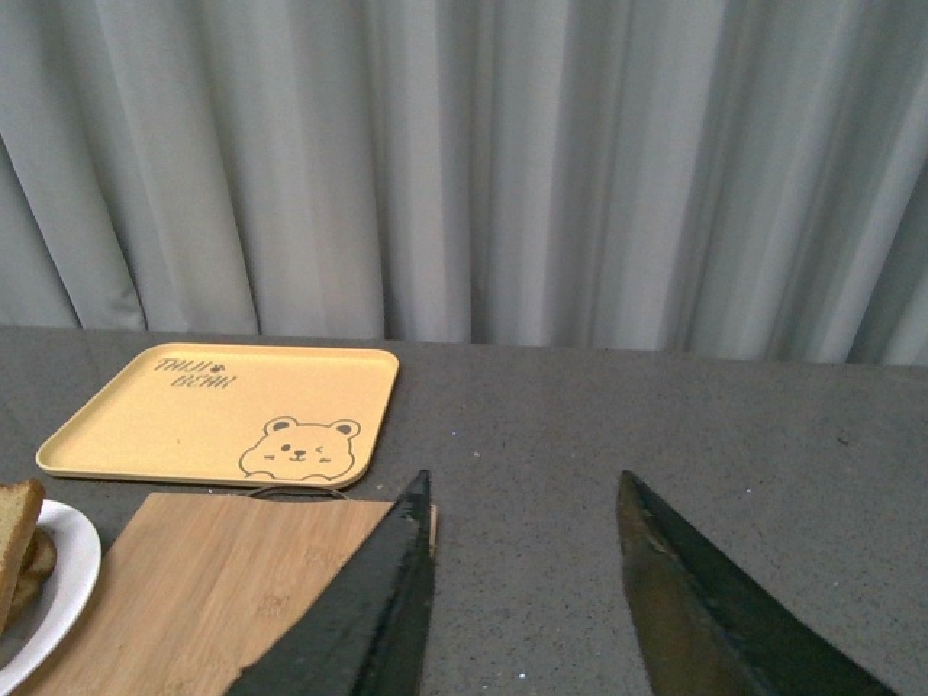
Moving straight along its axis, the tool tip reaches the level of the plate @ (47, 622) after 15.9 cm.
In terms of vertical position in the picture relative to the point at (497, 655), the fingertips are further up.
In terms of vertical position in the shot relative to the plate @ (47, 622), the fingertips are further up.
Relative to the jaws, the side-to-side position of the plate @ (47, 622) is 28.2 cm left.
